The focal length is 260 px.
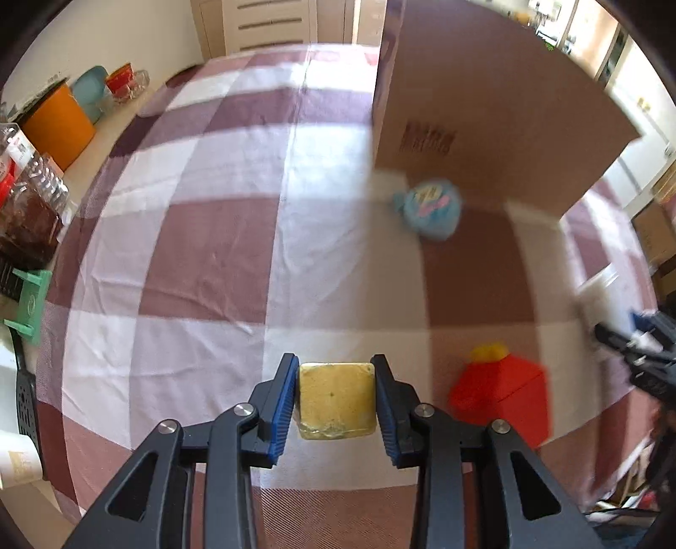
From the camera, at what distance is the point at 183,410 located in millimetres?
137

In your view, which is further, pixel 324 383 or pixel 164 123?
pixel 164 123

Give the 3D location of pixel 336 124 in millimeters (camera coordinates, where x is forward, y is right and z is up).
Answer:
(227, 2, 163)

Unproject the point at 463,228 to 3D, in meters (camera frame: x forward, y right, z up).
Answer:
(0.199, 0.110, 0.049)

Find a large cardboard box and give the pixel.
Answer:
(485, 105)

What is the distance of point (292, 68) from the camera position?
0.276 metres

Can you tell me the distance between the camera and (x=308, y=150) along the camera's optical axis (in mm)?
212

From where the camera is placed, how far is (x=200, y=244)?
173 millimetres

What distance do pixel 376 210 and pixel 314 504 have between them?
0.720 ft

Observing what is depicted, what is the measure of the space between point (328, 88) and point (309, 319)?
0.286 m

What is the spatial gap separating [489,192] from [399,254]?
0.430 ft

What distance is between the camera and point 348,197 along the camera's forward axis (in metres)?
0.199

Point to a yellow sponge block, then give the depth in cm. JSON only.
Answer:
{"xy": [336, 399], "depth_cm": 9.7}

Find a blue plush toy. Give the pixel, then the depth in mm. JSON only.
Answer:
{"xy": [429, 207], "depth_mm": 173}

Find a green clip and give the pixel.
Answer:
(30,300)

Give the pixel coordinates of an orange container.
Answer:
[57, 126]

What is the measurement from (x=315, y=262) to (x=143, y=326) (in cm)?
13.8

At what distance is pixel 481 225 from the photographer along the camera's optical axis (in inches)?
7.96

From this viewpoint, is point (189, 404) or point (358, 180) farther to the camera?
point (358, 180)

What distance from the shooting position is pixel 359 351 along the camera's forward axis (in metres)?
0.161

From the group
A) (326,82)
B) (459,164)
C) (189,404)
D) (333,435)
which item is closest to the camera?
(333,435)

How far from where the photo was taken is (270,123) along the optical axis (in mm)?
222
